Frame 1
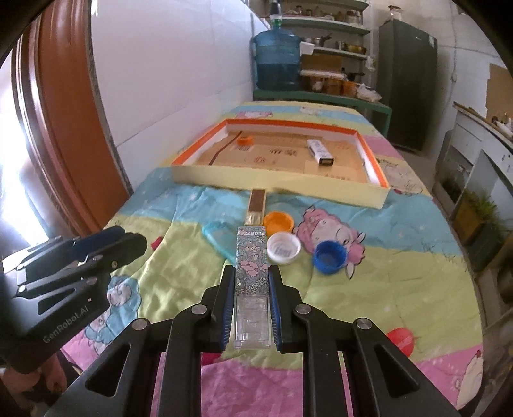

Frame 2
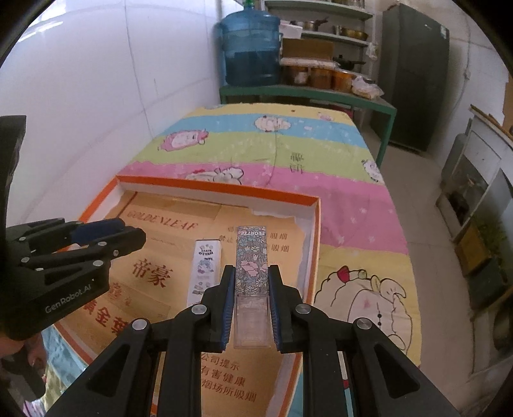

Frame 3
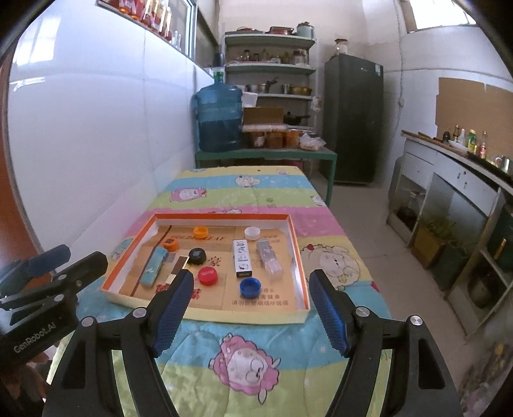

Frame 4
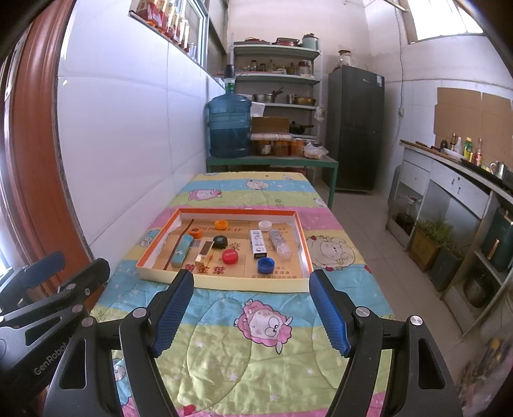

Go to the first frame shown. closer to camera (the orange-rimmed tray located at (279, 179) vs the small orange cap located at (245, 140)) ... orange-rimmed tray
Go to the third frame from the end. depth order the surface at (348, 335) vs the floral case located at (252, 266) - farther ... floral case located at (252, 266)
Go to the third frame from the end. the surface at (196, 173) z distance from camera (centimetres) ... 29.2
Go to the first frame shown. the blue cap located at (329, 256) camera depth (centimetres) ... 17.5
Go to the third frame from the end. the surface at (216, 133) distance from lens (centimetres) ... 39.5
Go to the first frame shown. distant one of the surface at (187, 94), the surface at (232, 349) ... surface at (187, 94)
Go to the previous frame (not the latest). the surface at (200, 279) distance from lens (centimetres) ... 27.8
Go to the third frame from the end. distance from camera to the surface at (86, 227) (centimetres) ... 12.6
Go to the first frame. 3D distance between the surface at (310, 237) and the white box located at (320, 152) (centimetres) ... 16.7
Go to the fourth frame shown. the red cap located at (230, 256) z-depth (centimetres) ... 35.4
